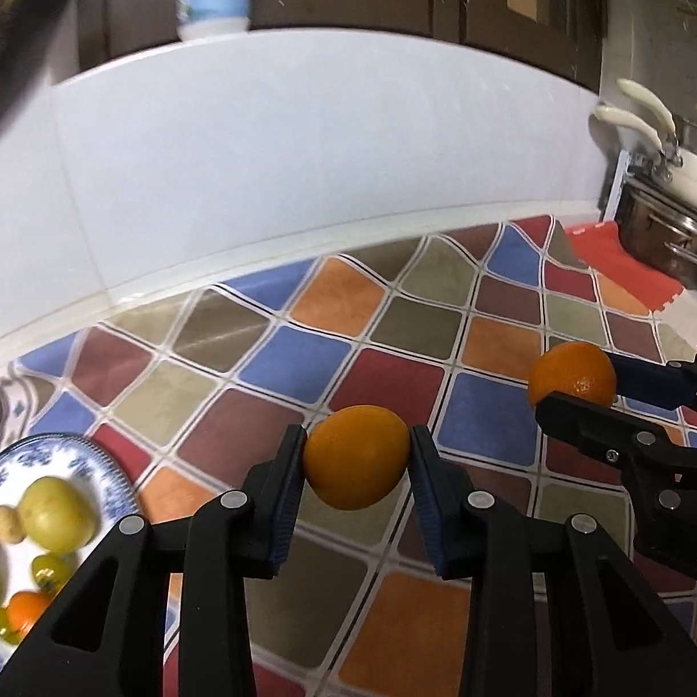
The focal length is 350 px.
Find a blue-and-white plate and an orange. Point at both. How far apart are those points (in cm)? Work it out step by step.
Blue-and-white plate: pixel (73, 458), depth: about 17.9 cm
Orange: pixel (355, 453), depth: about 9.7 cm
Gap across the image: about 20.6 cm
Depth gap = 17.9 - 9.7 = 8.2 cm
Distance = sqrt(gap across the image^2 + depth gap^2) = sqrt(20.6^2 + 8.2^2) = 22.2 cm
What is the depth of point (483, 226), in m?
0.361
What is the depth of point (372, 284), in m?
0.322
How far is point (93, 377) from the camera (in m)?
0.245
